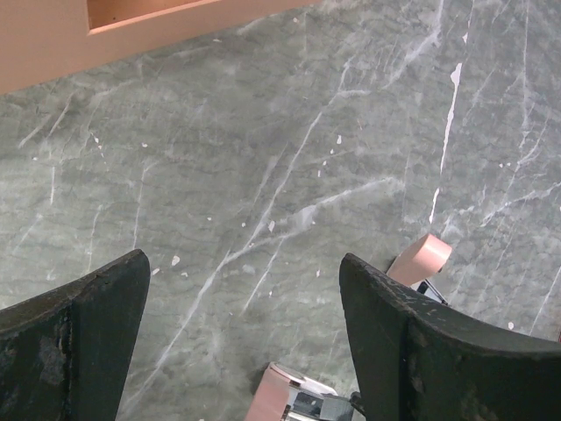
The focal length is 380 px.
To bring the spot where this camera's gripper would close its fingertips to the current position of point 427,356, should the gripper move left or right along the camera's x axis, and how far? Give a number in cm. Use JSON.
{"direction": "right", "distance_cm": 4.3}

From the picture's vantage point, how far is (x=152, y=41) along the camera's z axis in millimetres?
214

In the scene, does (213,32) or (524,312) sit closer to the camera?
(213,32)

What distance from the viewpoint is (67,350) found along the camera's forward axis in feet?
0.270

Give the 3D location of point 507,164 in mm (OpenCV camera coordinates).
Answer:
(207, -42, 357)

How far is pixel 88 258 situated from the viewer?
20.7 centimetres

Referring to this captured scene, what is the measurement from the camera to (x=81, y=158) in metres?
0.208

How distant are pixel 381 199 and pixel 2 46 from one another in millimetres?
250

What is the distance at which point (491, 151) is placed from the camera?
0.348 m

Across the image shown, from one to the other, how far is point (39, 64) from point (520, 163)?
39.1cm

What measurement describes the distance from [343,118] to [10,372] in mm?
257

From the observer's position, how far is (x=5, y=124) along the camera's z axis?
0.192 m

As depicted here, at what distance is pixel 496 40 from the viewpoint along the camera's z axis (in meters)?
0.356

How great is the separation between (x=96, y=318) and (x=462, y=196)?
12.32 inches

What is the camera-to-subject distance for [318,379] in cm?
26.8

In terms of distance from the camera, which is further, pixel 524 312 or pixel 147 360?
pixel 524 312

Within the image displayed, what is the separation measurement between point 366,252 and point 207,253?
122 millimetres

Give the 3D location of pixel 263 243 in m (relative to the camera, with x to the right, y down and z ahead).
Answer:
(-0.012, 0.022, 0.253)

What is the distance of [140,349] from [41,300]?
0.144 m

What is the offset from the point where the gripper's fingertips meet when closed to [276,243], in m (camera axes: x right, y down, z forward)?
(0.012, 0.004, 0.108)

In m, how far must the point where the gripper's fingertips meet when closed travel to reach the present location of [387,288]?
0.062

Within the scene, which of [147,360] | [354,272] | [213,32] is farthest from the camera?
[213,32]

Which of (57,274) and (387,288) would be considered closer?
(387,288)

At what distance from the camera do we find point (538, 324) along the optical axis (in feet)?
1.210

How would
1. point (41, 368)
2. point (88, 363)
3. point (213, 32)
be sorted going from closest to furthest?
point (41, 368) → point (88, 363) → point (213, 32)

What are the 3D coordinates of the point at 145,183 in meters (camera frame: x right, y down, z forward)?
(-0.081, -0.016, 0.222)

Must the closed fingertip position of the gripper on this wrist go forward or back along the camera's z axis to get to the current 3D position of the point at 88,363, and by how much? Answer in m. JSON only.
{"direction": "back", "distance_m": 0.056}
